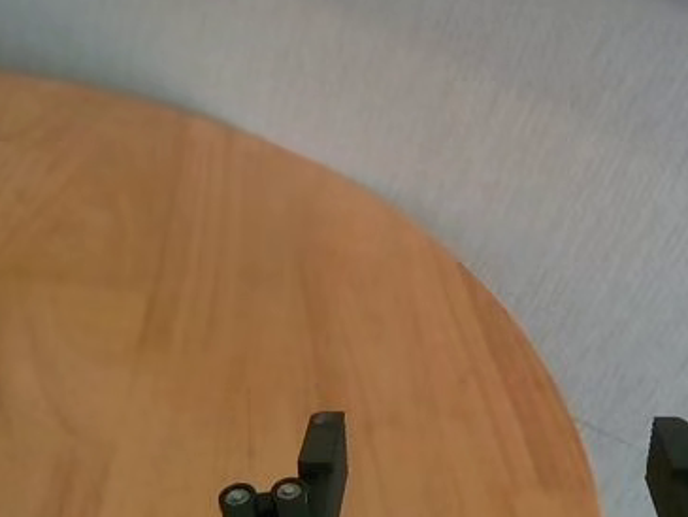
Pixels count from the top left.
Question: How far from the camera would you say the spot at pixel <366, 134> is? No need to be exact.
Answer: 57 cm

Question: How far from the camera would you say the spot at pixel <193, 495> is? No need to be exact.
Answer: 31 cm

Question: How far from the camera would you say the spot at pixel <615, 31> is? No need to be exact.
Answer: 47 cm

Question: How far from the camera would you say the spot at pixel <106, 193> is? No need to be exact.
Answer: 48 cm

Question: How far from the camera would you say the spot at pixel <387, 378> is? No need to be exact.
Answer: 40 cm

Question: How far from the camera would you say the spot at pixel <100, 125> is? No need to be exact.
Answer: 55 cm

